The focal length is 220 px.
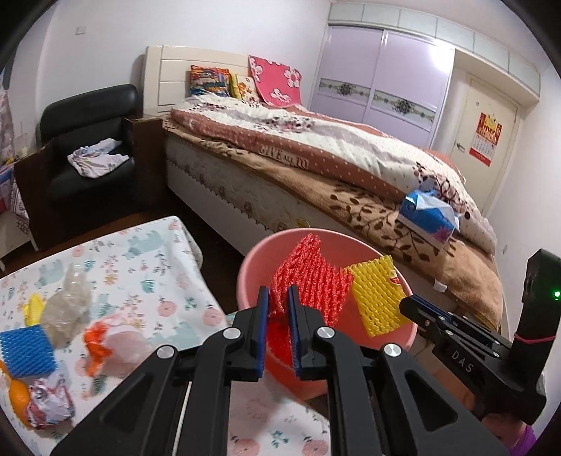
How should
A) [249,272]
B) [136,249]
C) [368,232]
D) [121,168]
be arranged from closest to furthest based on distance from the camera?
1. [249,272]
2. [136,249]
3. [368,232]
4. [121,168]

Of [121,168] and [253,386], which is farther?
[121,168]

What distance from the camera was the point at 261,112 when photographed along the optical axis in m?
0.93

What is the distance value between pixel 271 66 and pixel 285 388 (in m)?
2.56

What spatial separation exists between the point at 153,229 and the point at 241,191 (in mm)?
455

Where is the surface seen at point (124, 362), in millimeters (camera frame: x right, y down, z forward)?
(-145, 116, 139)

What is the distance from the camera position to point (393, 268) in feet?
0.68

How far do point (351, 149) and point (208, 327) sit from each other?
0.56 m

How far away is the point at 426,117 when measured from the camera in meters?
1.75

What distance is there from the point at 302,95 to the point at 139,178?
2.43 meters

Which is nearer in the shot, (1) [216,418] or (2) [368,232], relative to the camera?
(1) [216,418]

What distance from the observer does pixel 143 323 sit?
0.620ft

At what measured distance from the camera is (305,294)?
13.8 cm

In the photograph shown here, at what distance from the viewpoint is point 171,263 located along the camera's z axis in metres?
0.26

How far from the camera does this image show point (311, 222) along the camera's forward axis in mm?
573

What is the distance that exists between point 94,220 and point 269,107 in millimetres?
1591

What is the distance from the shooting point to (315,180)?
1.840 ft

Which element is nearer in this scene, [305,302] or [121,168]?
[305,302]

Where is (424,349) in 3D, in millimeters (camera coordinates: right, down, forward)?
(392, 298, 427)

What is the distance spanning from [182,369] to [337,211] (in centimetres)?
48.1

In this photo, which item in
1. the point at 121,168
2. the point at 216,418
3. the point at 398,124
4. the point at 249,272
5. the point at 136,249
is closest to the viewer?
the point at 216,418

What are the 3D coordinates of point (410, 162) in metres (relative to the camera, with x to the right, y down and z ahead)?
(0.379, -0.219, 0.513)

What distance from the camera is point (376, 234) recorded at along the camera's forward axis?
446 mm
